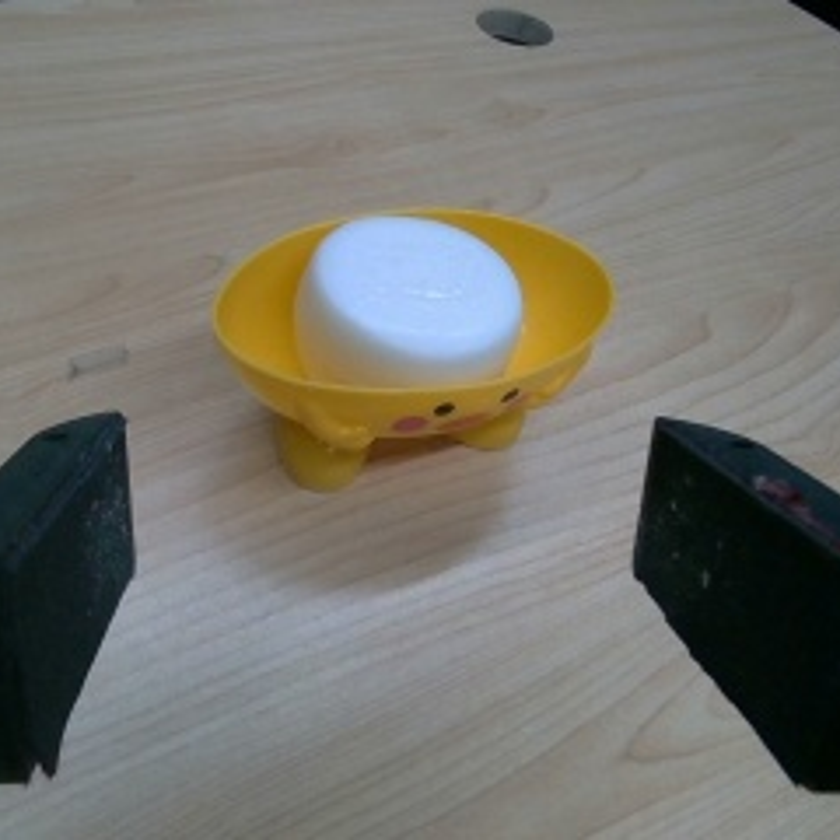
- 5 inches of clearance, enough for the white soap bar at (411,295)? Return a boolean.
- True
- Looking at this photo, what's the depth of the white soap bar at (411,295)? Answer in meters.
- About 0.212 meters
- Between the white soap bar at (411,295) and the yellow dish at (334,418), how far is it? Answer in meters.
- About 0.041 meters
